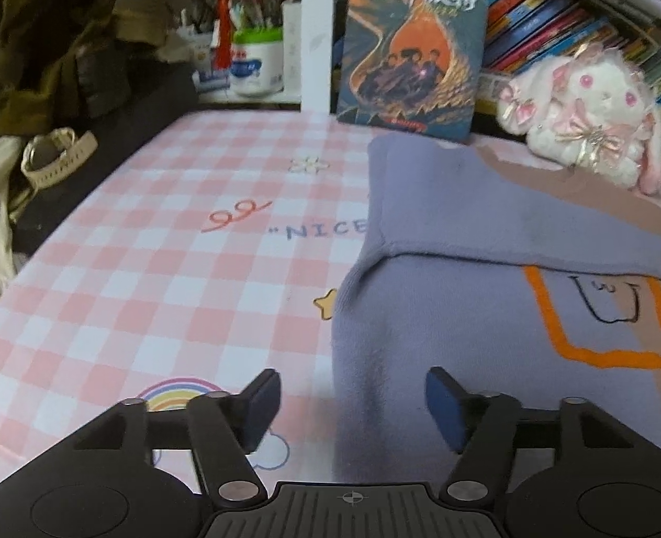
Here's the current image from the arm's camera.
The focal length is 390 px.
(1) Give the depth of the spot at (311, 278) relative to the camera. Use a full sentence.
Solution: The z-distance from the camera to the spot at (311, 278) is 25.8 cm.
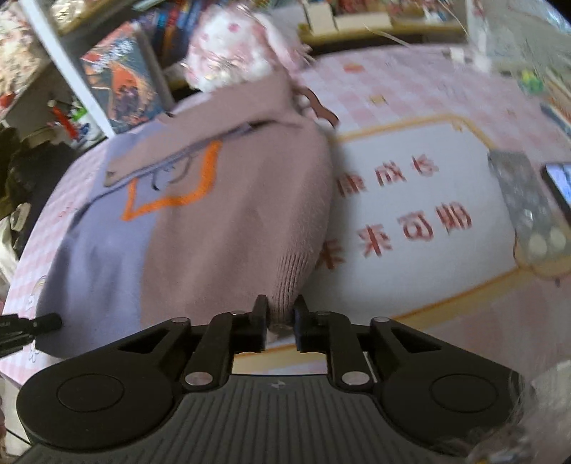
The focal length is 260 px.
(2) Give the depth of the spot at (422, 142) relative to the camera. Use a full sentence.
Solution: The z-distance from the camera to the spot at (422, 142) is 23.2 cm.
